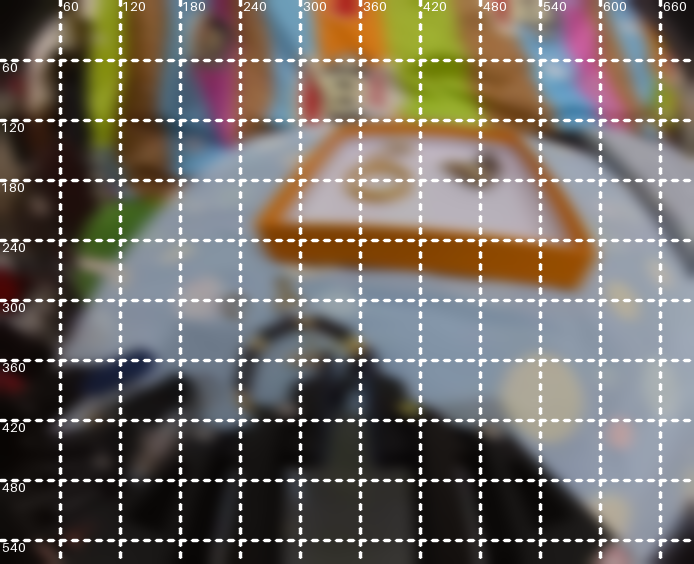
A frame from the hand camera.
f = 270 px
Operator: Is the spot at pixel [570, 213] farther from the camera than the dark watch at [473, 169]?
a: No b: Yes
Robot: a: No
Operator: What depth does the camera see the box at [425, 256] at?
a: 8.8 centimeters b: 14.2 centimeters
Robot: b: 14.2 centimeters
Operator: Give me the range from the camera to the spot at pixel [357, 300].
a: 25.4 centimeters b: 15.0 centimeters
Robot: b: 15.0 centimeters
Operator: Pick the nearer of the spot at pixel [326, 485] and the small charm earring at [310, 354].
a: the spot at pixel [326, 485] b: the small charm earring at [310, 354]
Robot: a: the spot at pixel [326, 485]
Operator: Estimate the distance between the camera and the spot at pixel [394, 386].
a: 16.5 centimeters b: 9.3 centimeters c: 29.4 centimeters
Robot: b: 9.3 centimeters
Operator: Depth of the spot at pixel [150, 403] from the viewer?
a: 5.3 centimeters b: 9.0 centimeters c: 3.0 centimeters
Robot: b: 9.0 centimeters
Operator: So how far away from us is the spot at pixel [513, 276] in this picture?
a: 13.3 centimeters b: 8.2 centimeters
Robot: a: 13.3 centimeters
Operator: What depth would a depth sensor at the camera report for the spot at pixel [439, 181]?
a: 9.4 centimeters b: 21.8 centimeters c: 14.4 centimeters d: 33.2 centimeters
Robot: b: 21.8 centimeters
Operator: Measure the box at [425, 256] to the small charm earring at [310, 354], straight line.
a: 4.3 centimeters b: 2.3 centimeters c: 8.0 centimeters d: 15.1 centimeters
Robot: c: 8.0 centimeters
